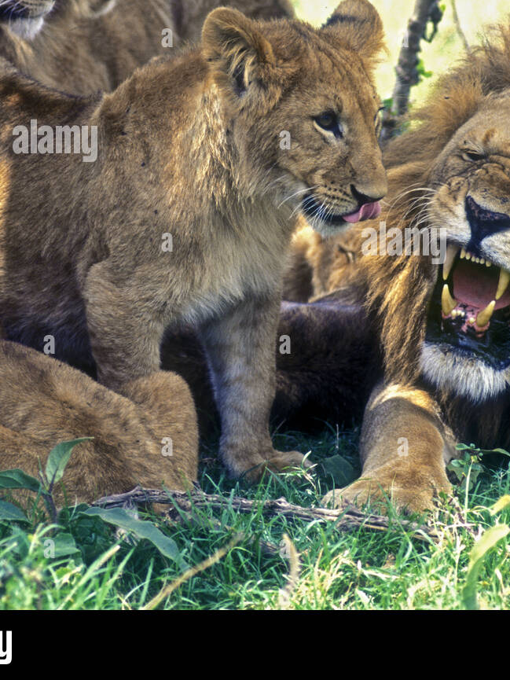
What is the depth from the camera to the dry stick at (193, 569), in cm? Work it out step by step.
Edge pixels: (142, 609), (243, 535)
Real span parallel to the image plane ≈ 29.5 cm
Span in the image = √((243 − 142)² + (609 − 535)²) = 125 px
Focal length ≈ 1260 px
Distance from the camera = focal length × real span / span in the image = 1260 × 29.5 / 125 = 297.4 cm
